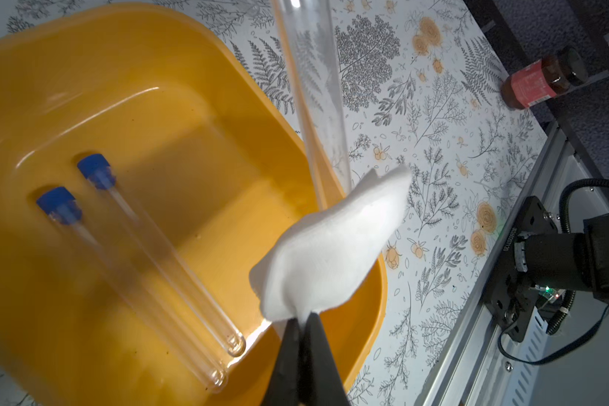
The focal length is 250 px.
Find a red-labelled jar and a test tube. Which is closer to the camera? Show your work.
Red-labelled jar: pixel (557, 73), depth ≈ 35.7 cm
Test tube: pixel (94, 167), depth ≈ 16.0 cm
Compare the depths: 16.0 < 35.7
Closer: test tube
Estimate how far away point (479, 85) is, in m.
0.401
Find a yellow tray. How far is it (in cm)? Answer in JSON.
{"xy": [119, 80], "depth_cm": 17.5}
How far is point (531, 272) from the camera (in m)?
0.317
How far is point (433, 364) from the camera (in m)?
0.252
